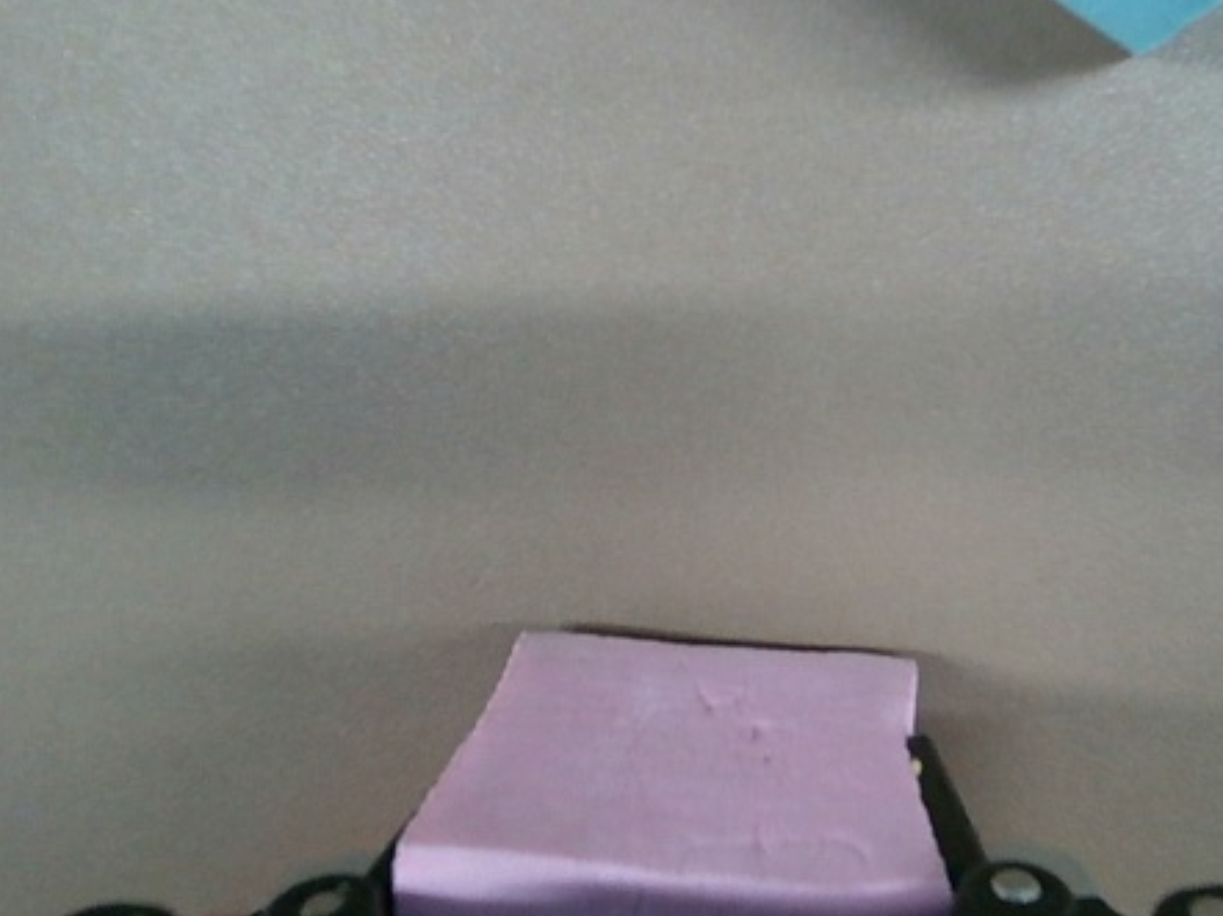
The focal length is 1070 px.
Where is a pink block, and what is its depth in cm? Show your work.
Position in the image: (673, 848)
Opposite edges: (402, 841), (931, 841)
Apparent size = 931 - 402 = 529 px
Physical size ≈ 5.9 cm
Depth = focal length × physical size / apparent size = 1070 × 5.9 / 529 = 11.9 cm
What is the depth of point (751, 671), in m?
0.161
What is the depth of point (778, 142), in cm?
16.3
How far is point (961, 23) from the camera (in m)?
0.158
